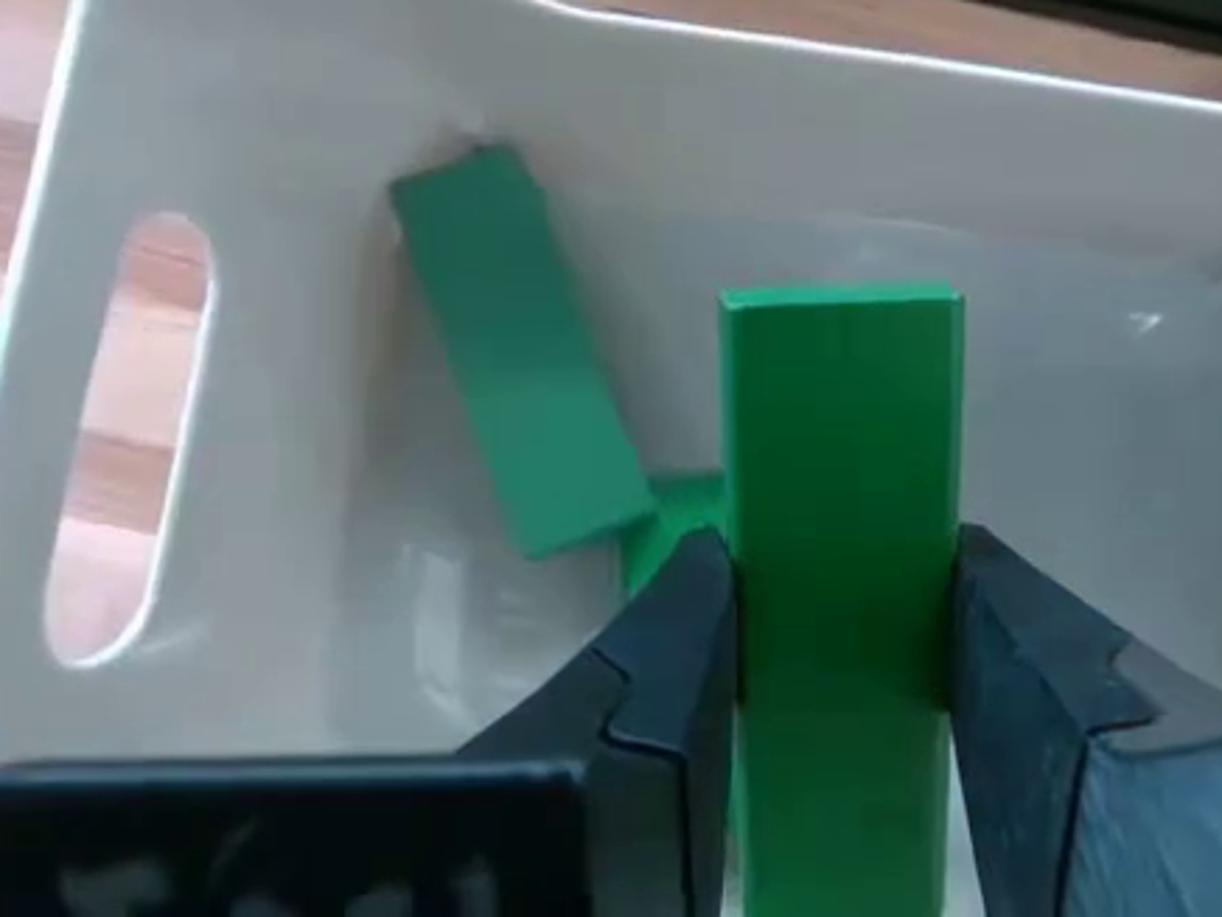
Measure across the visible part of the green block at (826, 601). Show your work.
Actual size ≈ 2.1 cm
Edge pixels: (741, 601), (948, 601)
Size in pixels = 948 - 741 = 207 px
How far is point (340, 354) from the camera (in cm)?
16.8
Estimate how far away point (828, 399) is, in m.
0.084
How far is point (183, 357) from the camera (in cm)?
18.1
